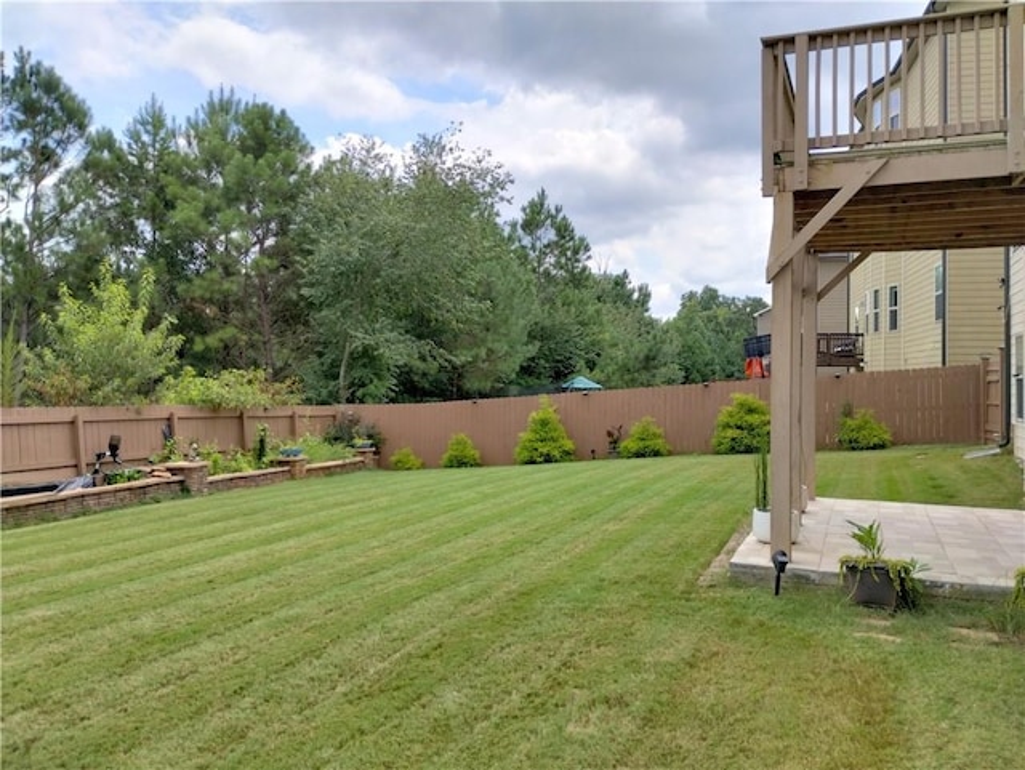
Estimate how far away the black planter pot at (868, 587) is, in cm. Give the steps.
Endpoints: (849, 588), (897, 588)
Actual size ≈ 27.2 cm
Size in pixels = 897 − 849 = 48 px
Focal length ≈ 700 px
Depth = focal length × actual size ÷ size in pixels = 700 × 27.2 ÷ 48 = 396.7 cm
